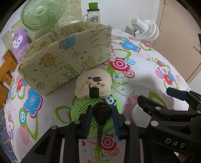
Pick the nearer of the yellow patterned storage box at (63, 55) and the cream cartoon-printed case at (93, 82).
yellow patterned storage box
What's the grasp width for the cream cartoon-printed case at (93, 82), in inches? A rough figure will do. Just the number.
3
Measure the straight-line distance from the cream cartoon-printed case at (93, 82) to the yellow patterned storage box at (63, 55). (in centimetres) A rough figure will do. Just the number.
8
